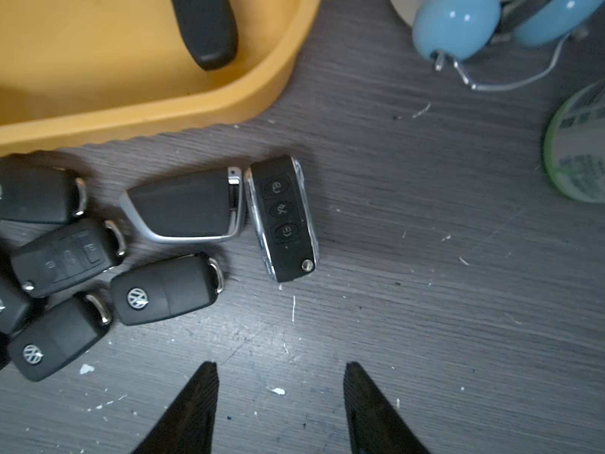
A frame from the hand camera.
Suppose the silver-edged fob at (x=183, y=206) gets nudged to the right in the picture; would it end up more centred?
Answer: yes
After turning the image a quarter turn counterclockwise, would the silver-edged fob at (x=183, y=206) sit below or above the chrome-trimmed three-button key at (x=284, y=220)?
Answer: below
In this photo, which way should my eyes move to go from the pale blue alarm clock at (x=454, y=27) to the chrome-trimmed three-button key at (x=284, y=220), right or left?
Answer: left
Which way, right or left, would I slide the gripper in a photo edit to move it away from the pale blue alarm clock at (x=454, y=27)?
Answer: left
